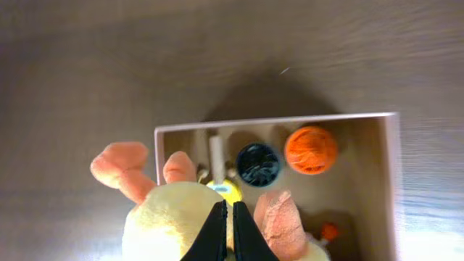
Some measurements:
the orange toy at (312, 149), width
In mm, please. 53mm.
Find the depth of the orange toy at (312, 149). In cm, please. 24.4cm.
